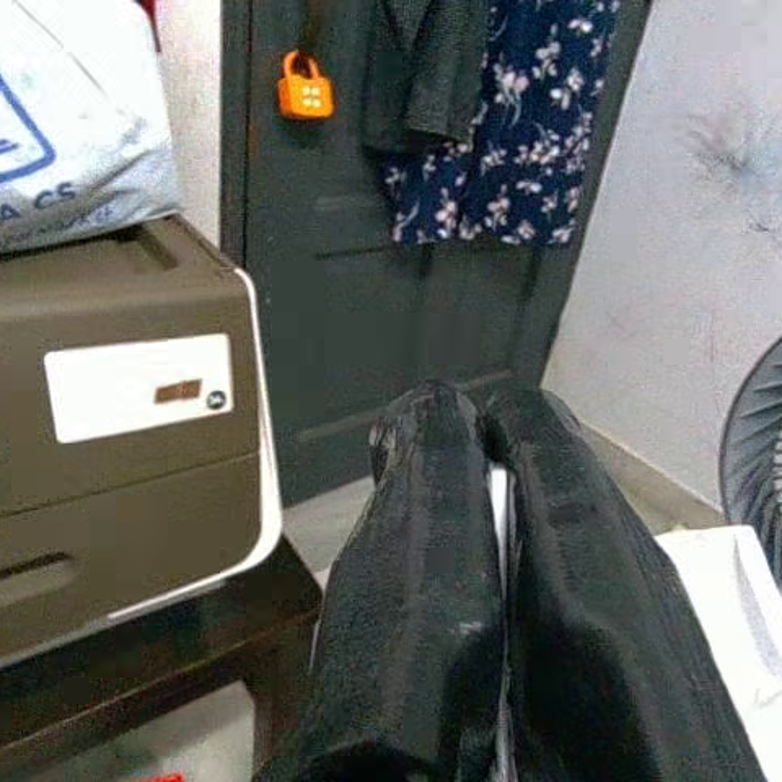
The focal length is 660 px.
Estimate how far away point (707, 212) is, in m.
1.254
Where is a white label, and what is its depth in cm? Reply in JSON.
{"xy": [129, 386], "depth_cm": 38.3}
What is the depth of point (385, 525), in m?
0.064
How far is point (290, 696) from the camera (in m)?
0.638
